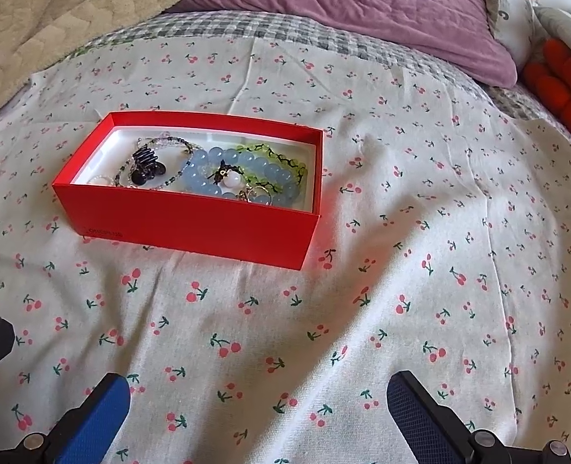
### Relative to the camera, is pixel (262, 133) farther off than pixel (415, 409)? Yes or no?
Yes

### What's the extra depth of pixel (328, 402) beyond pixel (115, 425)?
That's about 3.1 inches.

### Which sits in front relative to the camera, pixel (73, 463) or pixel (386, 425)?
Pixel (73, 463) is closer.

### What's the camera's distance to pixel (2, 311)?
6.0 inches or so.

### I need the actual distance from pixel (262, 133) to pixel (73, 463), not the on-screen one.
Roughly 9.1 inches in a straight line.

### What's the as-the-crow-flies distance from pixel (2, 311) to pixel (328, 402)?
9.6 inches or so.

